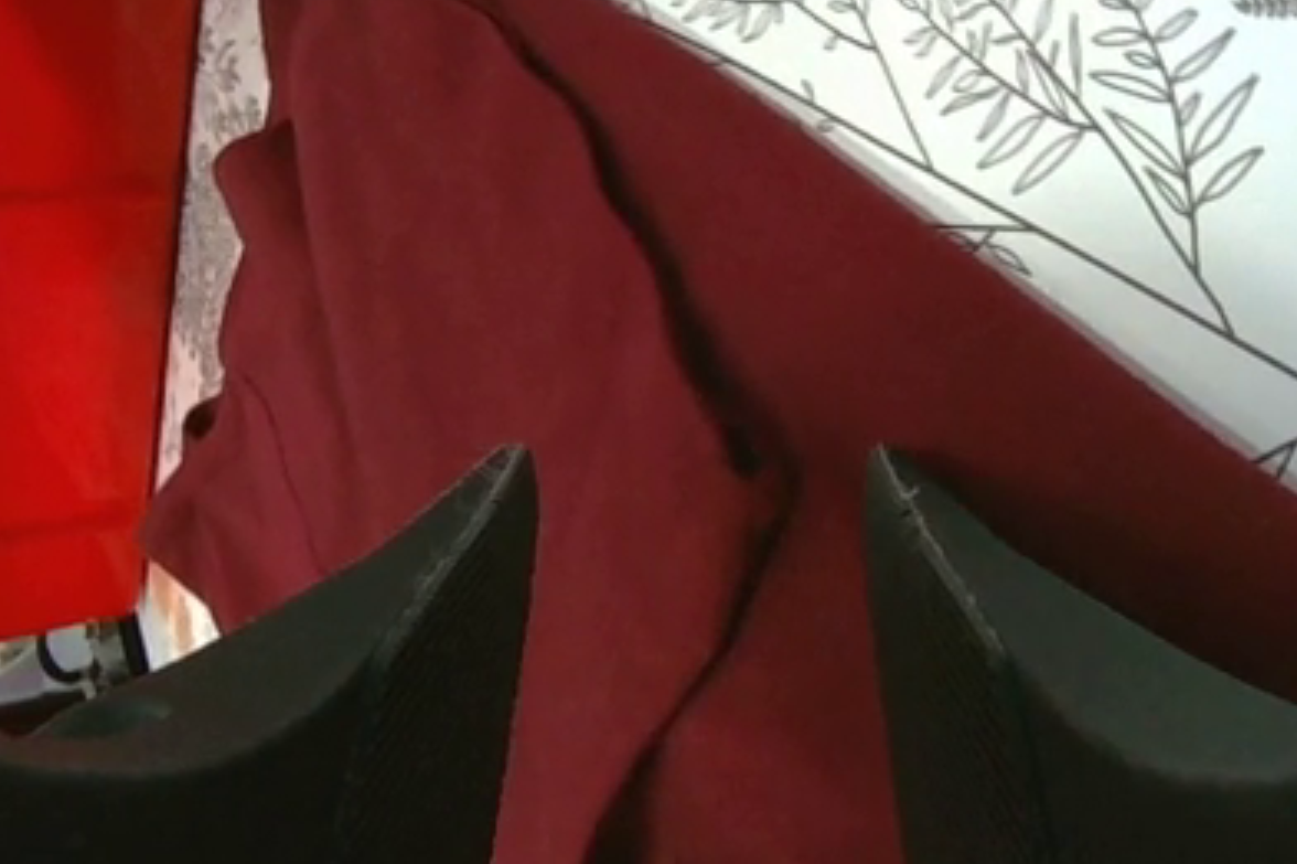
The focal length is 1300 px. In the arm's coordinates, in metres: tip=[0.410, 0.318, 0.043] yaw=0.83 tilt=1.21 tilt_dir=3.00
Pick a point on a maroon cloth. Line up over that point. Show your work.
Maroon cloth: at (527, 226)
Where the gripper would land: (837, 462)
Gap right in the image ~ -0.069 m
Gap up in the image ~ 0.033 m
Image right, in the arm's axes = (cos(yaw), sin(yaw)) = (cos(0.83), sin(0.83)) = (0.675, 0.738)
Image up, in the arm's axes = (-sin(yaw), cos(yaw)) = (-0.738, 0.675)
Move = gap right * image right + gap up * image up = -0.069 * (0.675, 0.738) + 0.033 * (-0.738, 0.675) = (-0.071, -0.029) m
Target = tip + move = (0.410, 0.318) + (-0.071, -0.029) = (0.339, 0.289) m
Distance to move = sqrt((-0.071)**2 + (-0.029)**2) = 0.077 m
Lined up before the move (within 0.02 m)? 0.077 >= 0.02, so no
